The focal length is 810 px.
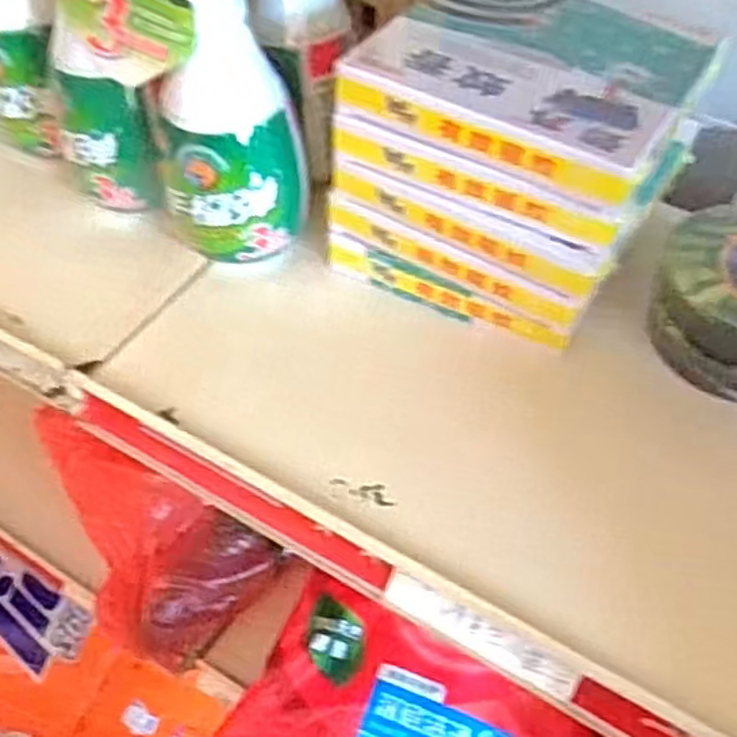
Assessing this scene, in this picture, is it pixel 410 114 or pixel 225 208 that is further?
pixel 225 208

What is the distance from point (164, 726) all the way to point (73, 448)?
0.51 meters

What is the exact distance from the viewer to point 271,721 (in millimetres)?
647

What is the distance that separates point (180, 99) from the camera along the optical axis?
0.39 m

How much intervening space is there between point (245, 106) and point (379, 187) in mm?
77

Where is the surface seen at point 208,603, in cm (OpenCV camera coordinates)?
(-13.6, 20.1, 69.2)

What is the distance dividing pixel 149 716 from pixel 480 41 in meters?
0.90

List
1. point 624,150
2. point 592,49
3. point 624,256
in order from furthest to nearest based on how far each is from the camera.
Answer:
1. point 624,256
2. point 592,49
3. point 624,150

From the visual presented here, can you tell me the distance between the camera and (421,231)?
40.5 cm

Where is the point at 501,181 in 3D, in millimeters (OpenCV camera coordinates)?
(58, -82, 356)

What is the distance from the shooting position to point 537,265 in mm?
373

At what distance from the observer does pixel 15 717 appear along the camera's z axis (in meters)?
0.99

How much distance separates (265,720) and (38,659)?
1.517 ft

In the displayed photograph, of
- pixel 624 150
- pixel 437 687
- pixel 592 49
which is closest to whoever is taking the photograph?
pixel 624 150

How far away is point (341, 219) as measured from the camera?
1.428 ft

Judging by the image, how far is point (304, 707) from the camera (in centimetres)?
64.8

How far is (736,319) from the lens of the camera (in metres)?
0.37

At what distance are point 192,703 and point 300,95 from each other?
0.83 metres

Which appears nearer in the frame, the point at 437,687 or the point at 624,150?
the point at 624,150

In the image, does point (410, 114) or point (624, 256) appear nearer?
point (410, 114)

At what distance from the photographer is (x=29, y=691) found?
0.99 metres

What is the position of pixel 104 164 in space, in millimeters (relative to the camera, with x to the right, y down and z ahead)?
(-144, -111, 441)
